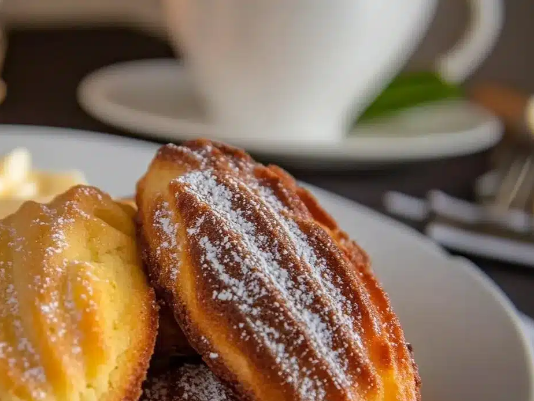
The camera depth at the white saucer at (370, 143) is 33.0 centimetres.
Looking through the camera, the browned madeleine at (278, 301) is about 20.2 centimetres away.
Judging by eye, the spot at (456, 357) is 23.4 centimetres from the camera.
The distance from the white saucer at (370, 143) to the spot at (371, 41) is 3.0 centimetres.
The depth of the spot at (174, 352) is 22.5 centimetres.
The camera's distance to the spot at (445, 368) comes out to 23.3 centimetres.
